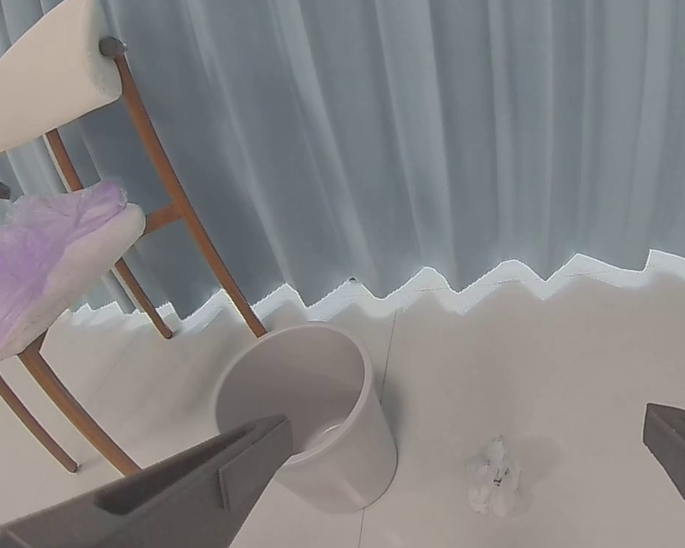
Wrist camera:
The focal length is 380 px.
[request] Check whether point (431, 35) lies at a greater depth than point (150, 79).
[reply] no
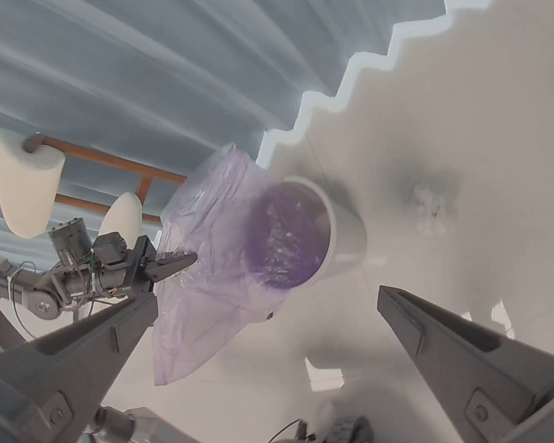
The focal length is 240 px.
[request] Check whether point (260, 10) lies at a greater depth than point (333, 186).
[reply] no
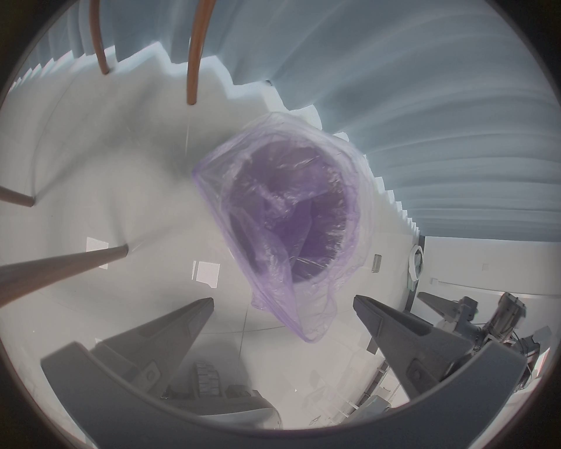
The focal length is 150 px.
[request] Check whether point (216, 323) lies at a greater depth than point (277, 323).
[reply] no
